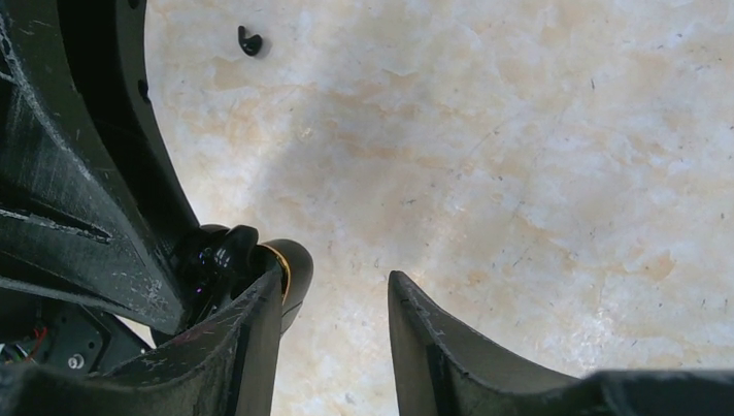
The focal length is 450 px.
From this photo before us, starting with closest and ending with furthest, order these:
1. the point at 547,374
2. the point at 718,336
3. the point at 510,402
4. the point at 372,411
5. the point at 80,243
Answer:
1. the point at 510,402
2. the point at 547,374
3. the point at 80,243
4. the point at 718,336
5. the point at 372,411

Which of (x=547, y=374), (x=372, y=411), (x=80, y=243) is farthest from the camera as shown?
(x=372, y=411)

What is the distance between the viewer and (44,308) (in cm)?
40.4

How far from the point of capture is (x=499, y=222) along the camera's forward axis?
31.5 centimetres

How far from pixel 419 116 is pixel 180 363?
11.24 inches

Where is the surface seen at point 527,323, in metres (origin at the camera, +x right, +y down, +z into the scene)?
(0.109, 0.079, 0.308)

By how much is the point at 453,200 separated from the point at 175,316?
22.5 cm

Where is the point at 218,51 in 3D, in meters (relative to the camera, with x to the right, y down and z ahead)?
(-0.128, -0.135, 0.379)

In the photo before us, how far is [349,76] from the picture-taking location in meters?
0.35

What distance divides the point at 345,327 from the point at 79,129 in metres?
0.25

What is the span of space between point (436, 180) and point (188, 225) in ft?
0.68

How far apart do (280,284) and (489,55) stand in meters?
0.25

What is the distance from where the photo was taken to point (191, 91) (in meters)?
0.39

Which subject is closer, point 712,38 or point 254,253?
point 254,253

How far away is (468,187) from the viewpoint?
321 mm

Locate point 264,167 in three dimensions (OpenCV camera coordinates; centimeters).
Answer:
(-8.4, -3.3, 36.3)

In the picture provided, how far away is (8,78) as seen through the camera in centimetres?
11.4

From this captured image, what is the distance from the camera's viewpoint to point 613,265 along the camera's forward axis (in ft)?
0.97

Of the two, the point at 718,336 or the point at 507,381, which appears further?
the point at 718,336

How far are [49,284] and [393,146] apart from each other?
24.5 centimetres

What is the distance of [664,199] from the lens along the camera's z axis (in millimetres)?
290

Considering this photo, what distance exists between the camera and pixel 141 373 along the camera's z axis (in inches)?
2.60
